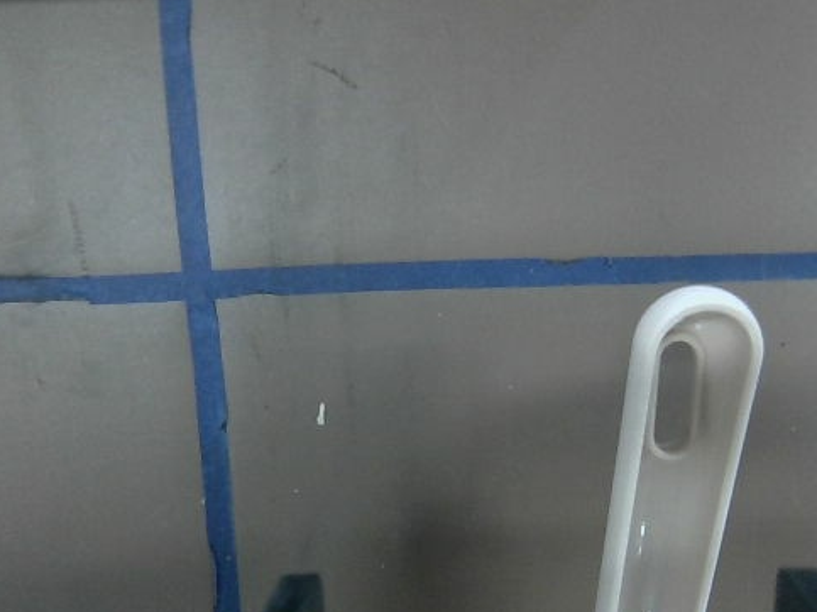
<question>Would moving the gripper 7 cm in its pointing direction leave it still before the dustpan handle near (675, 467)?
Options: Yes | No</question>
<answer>Yes</answer>
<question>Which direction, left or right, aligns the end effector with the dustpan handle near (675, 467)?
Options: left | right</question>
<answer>right</answer>
